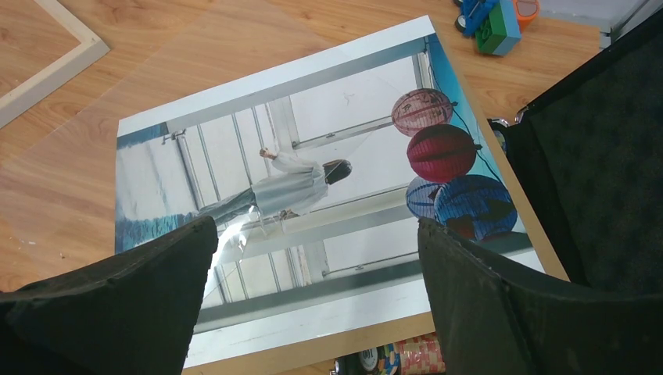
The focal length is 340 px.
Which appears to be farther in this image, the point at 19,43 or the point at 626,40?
the point at 19,43

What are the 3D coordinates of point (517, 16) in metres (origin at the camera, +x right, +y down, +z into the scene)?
(0.245, -0.219, 0.429)

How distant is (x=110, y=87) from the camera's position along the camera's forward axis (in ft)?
1.456

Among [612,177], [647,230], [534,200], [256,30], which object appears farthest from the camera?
[256,30]

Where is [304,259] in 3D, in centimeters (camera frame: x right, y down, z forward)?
(-2.2, 6.9, 31.4)

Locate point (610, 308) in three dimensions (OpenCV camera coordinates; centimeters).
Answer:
(4.0, 1.7, 4.7)

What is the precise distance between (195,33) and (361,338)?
0.451 m

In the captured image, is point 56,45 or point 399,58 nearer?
point 399,58

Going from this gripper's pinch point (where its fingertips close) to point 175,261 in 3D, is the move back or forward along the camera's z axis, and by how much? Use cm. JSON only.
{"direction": "back", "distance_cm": 4.1}

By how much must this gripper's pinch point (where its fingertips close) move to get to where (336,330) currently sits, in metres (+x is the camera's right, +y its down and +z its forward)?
(0.013, 0.106, 0.137)

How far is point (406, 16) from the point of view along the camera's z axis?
47.5cm

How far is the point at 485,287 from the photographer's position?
0.277 ft

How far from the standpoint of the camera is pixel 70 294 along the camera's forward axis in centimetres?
6.6

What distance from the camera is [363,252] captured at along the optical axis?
30.4 centimetres

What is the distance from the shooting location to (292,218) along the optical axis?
330 millimetres

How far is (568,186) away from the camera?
318 mm

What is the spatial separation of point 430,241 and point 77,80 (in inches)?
20.64

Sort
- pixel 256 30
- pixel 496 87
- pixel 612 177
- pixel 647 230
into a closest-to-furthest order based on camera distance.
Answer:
pixel 647 230, pixel 612 177, pixel 496 87, pixel 256 30

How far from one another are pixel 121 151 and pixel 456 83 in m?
0.389

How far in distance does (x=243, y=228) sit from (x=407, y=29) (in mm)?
279

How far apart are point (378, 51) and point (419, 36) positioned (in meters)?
0.047

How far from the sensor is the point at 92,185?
0.391m

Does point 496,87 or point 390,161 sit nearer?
point 390,161

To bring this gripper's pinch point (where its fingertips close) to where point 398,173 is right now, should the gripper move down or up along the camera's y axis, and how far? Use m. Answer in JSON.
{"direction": "up", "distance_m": 0.029}

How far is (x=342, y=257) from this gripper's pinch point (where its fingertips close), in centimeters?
16.6

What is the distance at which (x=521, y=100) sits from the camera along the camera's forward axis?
0.417 meters

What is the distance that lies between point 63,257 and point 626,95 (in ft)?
1.841
